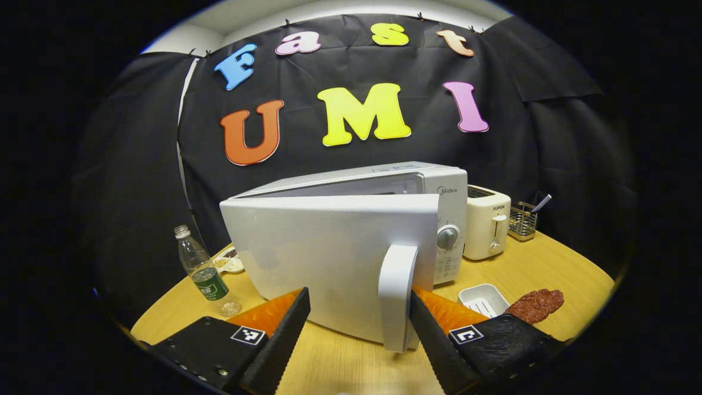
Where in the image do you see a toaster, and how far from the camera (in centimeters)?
[488,222], 31.9 centimeters

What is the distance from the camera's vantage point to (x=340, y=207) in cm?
14.4

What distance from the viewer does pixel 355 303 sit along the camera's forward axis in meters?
0.169

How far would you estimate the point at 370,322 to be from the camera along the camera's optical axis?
0.171 meters

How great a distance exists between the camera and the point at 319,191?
0.931 feet

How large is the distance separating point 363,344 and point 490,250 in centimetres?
34.7

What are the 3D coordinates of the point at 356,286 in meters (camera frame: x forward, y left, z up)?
(0.160, -0.004, -0.094)

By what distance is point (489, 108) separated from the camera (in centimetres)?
60.2

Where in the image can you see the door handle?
[396,297]

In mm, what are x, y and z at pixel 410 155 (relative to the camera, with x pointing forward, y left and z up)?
(705, -231, 189)

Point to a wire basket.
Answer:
[523, 220]

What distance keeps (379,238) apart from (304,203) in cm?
7.3

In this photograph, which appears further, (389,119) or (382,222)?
(389,119)

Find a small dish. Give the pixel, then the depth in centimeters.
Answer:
(231, 267), 44.8 centimeters

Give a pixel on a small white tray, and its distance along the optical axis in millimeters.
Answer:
(483, 300), 222 millimeters

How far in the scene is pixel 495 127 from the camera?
61.2cm

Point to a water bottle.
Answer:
(204, 278)

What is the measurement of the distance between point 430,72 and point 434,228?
88.9 centimetres

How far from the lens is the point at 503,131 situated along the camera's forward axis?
1.967ft

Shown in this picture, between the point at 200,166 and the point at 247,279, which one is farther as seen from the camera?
the point at 200,166

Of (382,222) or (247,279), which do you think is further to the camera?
(247,279)

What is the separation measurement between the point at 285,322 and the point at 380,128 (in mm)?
745

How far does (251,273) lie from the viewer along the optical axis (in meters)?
0.282
